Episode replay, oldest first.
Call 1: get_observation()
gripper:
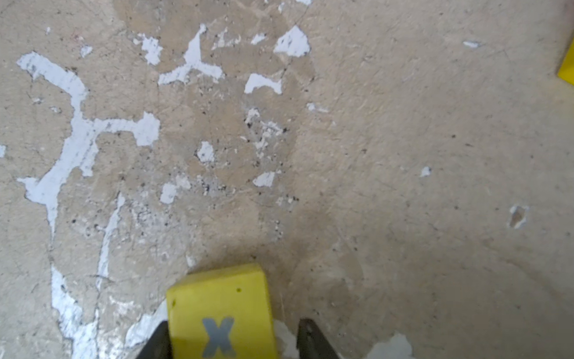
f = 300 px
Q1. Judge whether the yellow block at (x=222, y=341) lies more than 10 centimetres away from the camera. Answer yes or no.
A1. No.

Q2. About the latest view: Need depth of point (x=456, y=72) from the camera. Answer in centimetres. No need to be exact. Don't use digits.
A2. Fourteen centimetres.

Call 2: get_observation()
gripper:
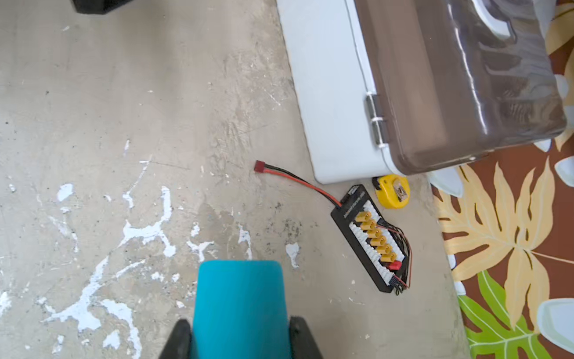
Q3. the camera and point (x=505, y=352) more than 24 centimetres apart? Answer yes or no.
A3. Yes.

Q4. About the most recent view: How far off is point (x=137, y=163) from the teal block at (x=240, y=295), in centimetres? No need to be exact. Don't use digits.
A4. Twenty-six centimetres.

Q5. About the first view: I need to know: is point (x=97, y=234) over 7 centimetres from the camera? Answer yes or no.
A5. Yes.

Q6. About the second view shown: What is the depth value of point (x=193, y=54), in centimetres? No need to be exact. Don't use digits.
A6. Thirty-six centimetres.

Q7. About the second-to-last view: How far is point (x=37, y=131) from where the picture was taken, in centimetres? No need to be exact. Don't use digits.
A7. Eleven centimetres.

